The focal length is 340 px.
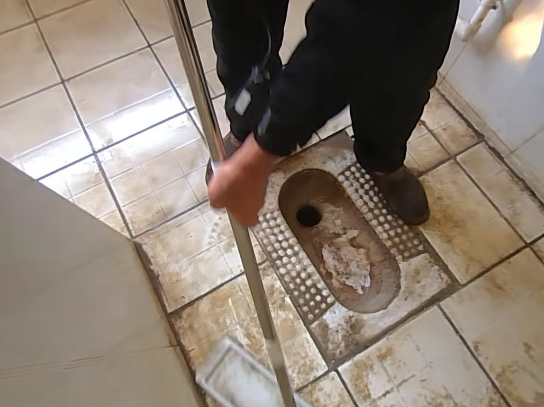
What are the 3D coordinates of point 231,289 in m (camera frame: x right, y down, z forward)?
(-0.105, 0.225, 0.889)

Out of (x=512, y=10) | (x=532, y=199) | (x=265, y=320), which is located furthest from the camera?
(x=532, y=199)

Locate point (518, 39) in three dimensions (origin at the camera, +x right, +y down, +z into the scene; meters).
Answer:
(0.583, -0.388, 0.803)

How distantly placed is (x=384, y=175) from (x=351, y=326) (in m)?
0.418

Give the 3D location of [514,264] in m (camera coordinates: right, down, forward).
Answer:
(0.654, 0.165, 0.916)

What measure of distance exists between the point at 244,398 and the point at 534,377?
0.689 metres

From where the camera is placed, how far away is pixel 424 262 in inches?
36.12

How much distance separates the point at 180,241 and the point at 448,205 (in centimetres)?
76.6

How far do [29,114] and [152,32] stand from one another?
1.601ft

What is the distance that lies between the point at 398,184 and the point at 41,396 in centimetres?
95.8

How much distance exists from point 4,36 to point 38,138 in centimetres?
47.6

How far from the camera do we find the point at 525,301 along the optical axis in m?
0.877

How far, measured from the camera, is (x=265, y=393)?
78.8 centimetres

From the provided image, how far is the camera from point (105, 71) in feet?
3.769

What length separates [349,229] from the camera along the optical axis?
3.492 ft

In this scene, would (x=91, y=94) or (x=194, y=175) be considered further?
(x=91, y=94)

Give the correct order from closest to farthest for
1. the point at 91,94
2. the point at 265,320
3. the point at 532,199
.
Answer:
the point at 265,320
the point at 532,199
the point at 91,94

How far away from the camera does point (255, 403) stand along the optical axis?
30.61 inches

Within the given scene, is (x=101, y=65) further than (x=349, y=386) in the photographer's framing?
Yes

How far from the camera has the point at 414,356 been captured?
2.716 feet

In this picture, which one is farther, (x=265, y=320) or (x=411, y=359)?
(x=411, y=359)

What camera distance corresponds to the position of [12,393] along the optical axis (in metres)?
0.626

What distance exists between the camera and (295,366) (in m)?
0.830
